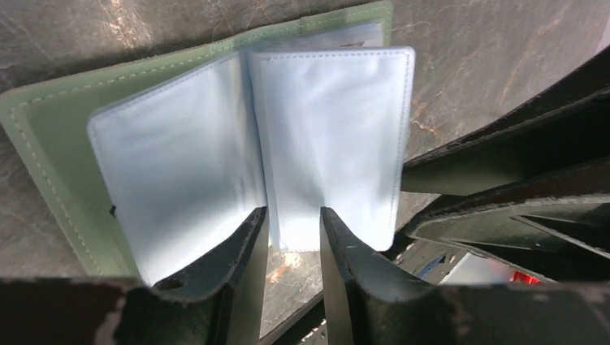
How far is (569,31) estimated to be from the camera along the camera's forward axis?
0.400 meters

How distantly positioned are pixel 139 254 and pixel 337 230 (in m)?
0.067

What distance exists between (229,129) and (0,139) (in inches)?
2.57

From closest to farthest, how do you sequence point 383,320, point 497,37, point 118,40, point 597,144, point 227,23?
point 383,320 → point 118,40 → point 227,23 → point 597,144 → point 497,37

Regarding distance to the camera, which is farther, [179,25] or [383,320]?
[179,25]

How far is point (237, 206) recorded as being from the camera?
143 mm

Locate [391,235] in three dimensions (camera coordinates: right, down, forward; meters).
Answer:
(0.039, 0.029, 0.160)

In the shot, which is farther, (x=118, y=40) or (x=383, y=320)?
(x=118, y=40)

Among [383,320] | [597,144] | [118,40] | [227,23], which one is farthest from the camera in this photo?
[597,144]

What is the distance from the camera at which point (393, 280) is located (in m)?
0.074

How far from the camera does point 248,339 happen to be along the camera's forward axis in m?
0.087

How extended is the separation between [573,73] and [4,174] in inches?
7.56

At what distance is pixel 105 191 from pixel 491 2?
0.888 ft

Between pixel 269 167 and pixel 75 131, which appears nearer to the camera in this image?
pixel 75 131

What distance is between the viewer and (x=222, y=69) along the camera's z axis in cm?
12.1

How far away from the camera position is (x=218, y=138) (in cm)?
12.5

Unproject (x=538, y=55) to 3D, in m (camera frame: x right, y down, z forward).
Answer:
(0.237, -0.119, 0.360)

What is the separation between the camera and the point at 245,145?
0.447ft

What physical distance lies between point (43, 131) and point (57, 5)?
0.034 m

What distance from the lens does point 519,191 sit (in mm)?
122

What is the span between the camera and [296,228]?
0.156 m

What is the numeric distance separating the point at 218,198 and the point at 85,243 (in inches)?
1.84

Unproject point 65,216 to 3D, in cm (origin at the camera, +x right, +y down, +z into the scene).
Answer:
(-7.6, 1.4, 10.9)
